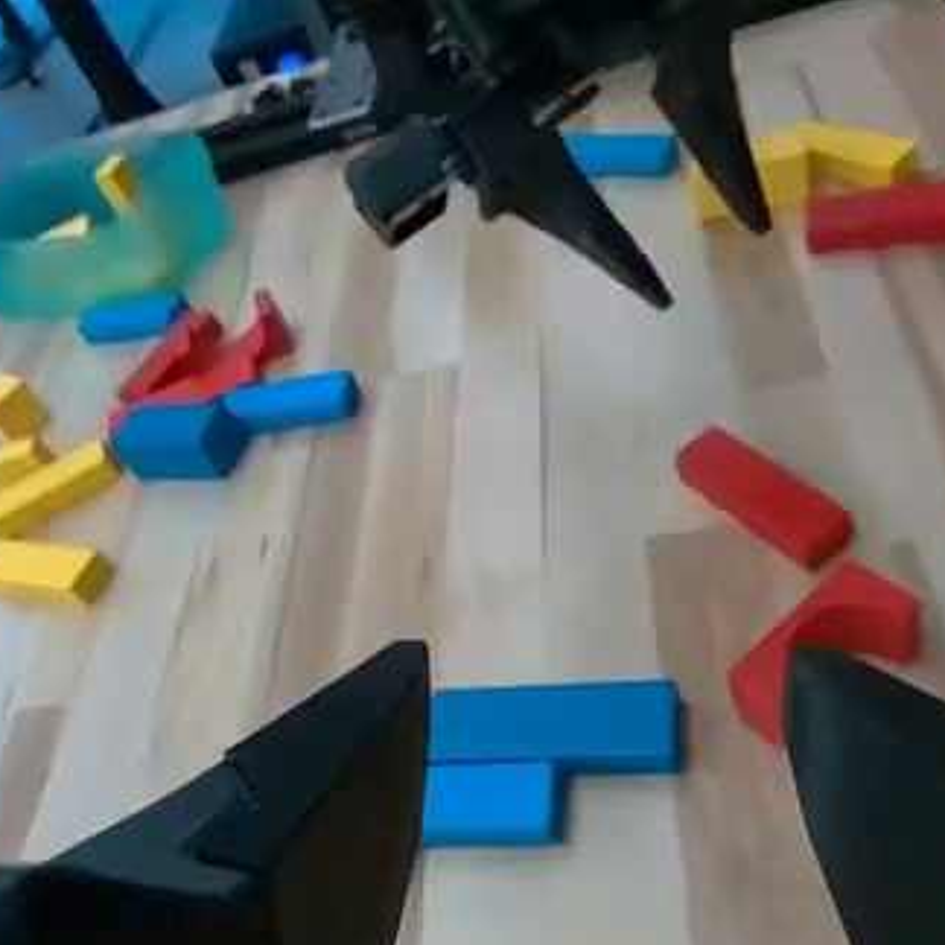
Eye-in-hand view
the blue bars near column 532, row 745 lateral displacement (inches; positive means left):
+0.3
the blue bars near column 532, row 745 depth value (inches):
12.8
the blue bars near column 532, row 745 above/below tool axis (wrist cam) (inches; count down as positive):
+4.9
